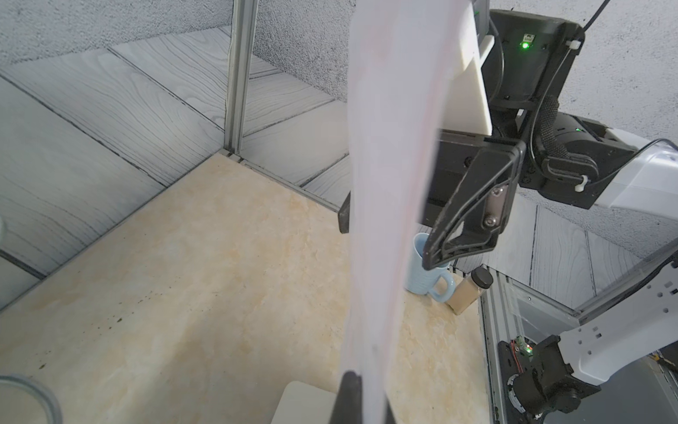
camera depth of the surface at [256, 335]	0.446 metres
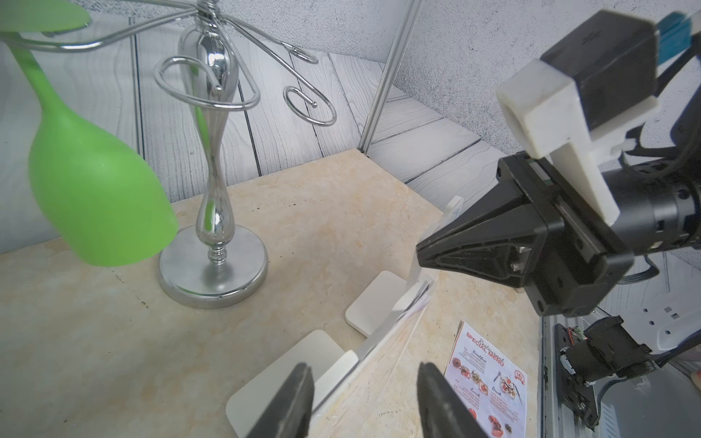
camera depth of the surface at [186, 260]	0.349 metres
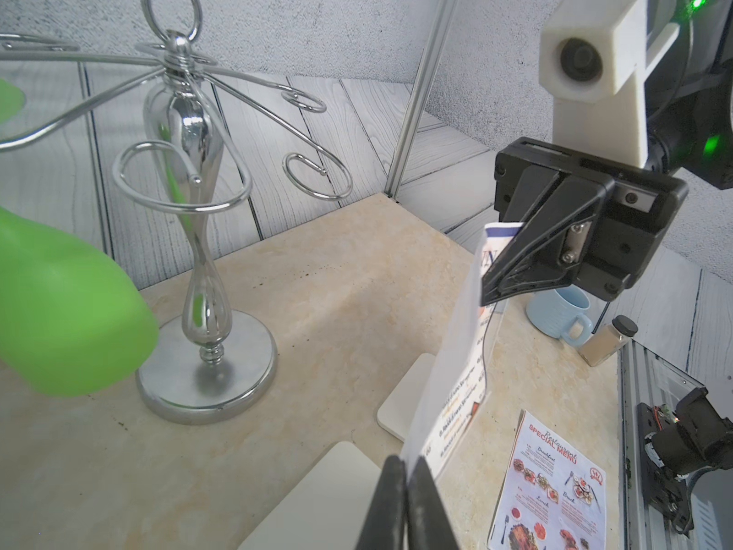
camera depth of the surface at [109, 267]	0.231 metres
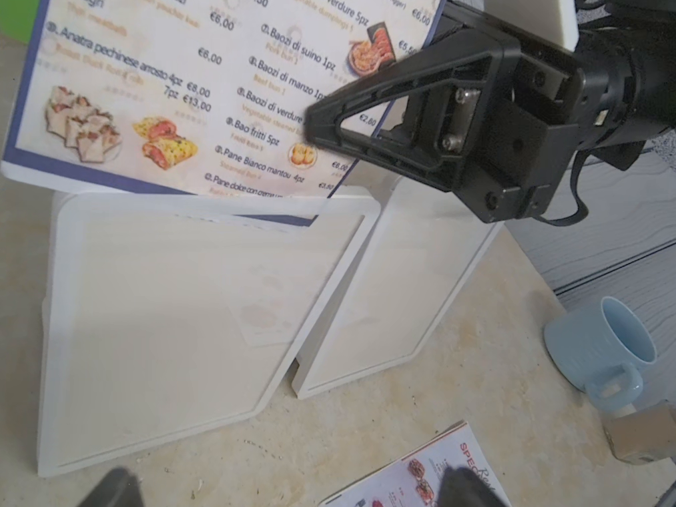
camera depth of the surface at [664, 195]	0.711 metres
